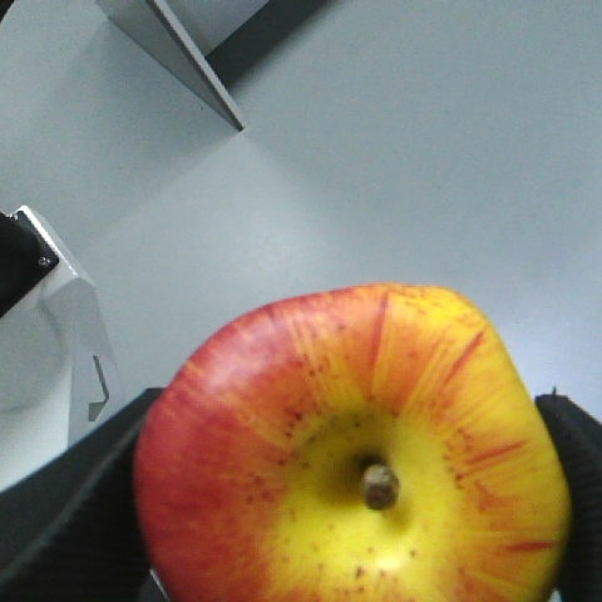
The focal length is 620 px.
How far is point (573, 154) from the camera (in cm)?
132.5
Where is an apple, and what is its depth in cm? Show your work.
Pixel: (349, 445)
Edges: (138, 442), (551, 442)
Span in the image = 551 - 138 = 413 px
True span ≈ 6.5 cm
Distance from the camera = focal length · true span / span in the image = 620 · 6.5 / 413 = 9.8 cm
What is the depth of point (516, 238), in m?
1.267
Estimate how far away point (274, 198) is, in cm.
147.7
